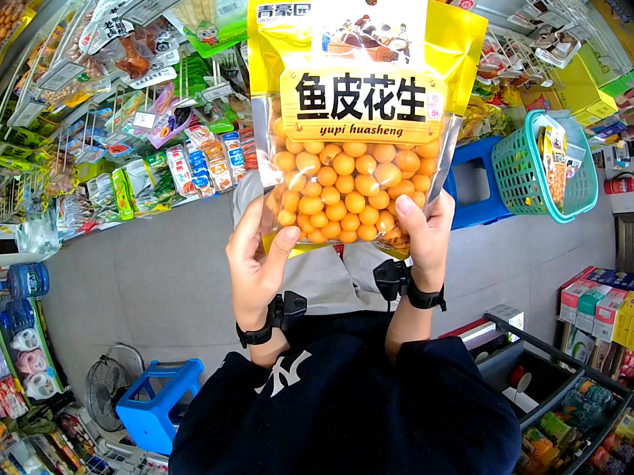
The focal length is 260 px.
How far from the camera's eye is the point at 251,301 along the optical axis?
0.246 meters

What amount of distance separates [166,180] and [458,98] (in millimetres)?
977

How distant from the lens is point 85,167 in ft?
2.746

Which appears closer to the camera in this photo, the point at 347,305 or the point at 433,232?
the point at 433,232

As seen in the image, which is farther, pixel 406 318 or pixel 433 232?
pixel 406 318

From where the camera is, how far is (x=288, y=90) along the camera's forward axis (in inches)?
5.75

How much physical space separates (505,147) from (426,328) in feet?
2.017

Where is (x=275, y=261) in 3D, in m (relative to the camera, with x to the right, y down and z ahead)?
(-0.036, 0.021, 0.222)

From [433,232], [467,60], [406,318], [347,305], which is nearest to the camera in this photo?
[467,60]

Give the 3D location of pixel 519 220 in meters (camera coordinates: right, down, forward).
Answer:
(1.167, -0.101, 1.137)

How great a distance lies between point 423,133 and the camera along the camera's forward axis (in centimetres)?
15.8

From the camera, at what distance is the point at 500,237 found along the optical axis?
44.45 inches

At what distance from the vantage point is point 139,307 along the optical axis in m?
1.142

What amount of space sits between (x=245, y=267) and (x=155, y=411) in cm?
102.8

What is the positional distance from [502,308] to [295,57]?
1.518 metres

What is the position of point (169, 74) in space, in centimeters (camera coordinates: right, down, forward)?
(-25.8, -29.2, 33.0)

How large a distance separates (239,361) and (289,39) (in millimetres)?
429

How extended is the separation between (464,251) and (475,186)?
13.39 inches

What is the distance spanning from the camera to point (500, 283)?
1.162m

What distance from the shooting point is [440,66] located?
0.129m

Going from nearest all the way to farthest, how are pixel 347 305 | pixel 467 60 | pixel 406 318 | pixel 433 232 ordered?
pixel 467 60, pixel 433 232, pixel 406 318, pixel 347 305

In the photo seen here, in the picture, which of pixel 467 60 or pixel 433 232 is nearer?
pixel 467 60

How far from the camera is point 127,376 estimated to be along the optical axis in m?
1.056
